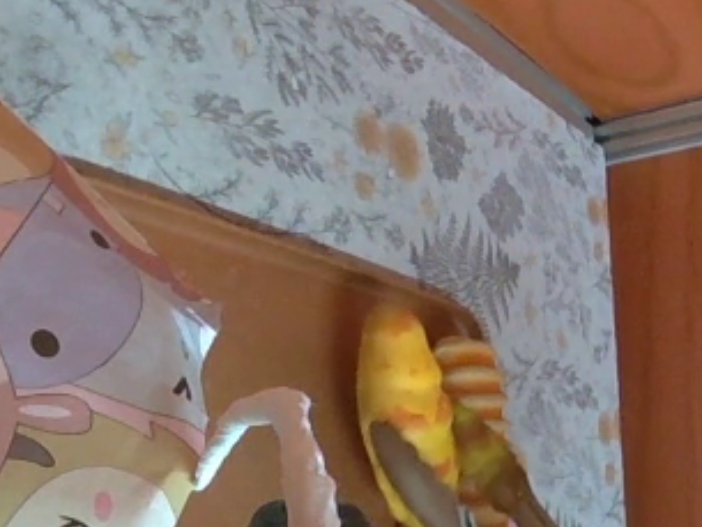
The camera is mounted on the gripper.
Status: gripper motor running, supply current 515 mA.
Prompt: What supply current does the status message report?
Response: 515 mA

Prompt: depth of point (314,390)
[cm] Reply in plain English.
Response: 50.4 cm or so.

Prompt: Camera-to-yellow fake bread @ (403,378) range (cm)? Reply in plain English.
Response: I'd estimate 51.8 cm.

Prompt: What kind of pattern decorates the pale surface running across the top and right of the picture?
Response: It has a botanical pattern of grey leaves and sprigs with some tan blooms.

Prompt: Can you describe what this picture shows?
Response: A close view shows bread-like items on a brown surface beside a pale leaf-printed covering, with a shiny item printed with cartoon animals on the left and a curved pinkish-white object at the bottom.

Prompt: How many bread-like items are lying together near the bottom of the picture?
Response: There are two bread-like items.

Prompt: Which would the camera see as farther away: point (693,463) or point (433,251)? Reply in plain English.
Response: Point (693,463) is more distant.

